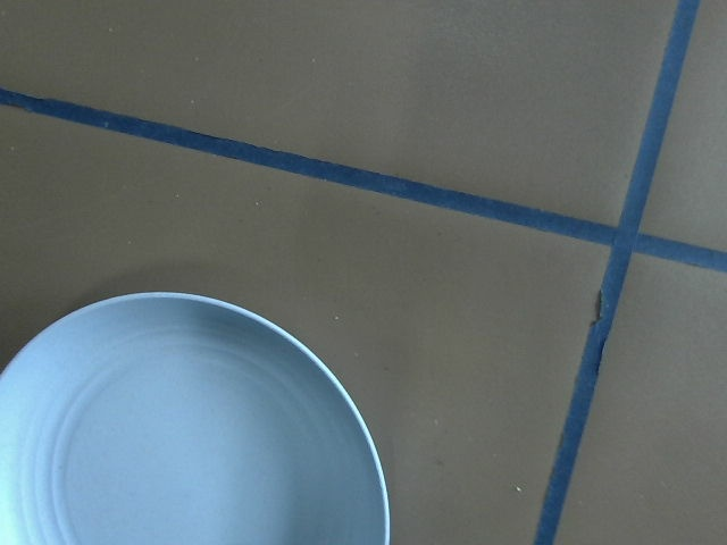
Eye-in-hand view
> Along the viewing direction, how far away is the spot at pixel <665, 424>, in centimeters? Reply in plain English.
Estimated at 27.2 centimeters.
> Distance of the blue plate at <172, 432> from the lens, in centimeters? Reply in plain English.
It's about 29.2 centimeters away.
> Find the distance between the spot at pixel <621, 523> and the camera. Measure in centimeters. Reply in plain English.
It's about 27.5 centimeters away.
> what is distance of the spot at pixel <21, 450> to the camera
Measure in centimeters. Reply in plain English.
Depth: 27.9 centimeters.
